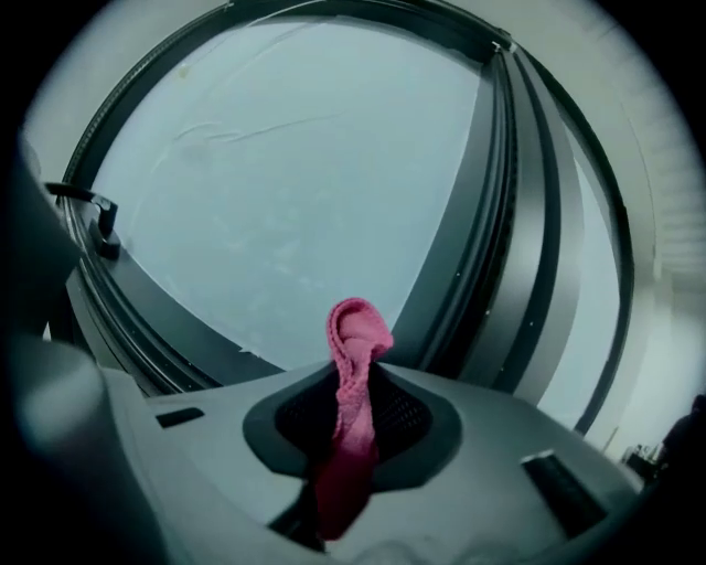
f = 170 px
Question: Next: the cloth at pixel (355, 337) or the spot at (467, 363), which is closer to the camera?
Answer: The spot at (467, 363).

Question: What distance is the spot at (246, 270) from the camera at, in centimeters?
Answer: 14 cm.

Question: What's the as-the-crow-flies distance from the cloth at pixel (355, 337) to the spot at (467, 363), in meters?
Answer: 0.07 m.

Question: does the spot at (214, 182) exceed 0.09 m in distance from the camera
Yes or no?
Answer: Yes.

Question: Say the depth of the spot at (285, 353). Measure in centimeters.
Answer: 14 cm.

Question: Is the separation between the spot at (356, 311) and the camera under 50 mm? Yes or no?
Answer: No.

